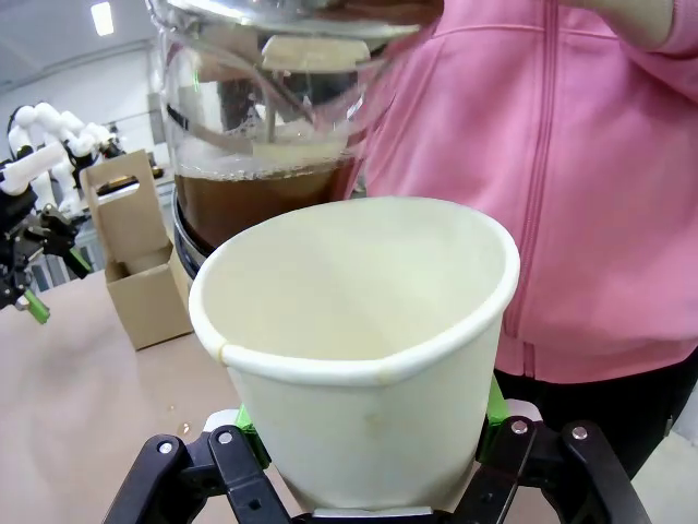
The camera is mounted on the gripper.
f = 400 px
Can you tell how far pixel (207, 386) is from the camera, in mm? 360 millimetres
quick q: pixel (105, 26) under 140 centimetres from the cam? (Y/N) N
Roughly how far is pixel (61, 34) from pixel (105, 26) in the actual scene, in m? 0.56 metres
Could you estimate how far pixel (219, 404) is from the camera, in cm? 34 centimetres
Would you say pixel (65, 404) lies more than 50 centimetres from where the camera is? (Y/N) N
